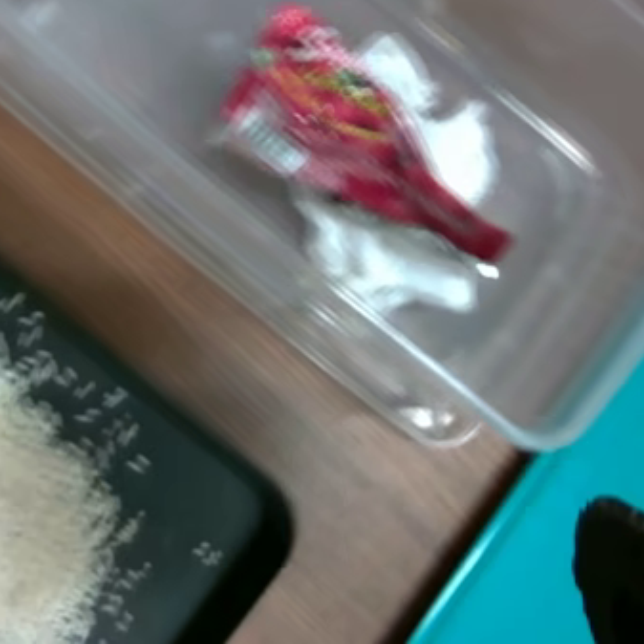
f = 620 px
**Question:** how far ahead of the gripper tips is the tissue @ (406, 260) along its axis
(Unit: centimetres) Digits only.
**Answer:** 18

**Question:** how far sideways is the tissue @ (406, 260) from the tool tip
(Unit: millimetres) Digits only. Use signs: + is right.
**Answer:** 52

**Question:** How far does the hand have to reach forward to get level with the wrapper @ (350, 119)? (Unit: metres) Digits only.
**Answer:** 0.19

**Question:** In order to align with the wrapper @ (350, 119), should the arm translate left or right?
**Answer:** right

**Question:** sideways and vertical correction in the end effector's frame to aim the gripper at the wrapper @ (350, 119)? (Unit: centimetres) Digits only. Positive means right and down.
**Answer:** (3, -3)

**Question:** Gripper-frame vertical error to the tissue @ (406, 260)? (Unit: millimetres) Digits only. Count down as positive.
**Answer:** 29

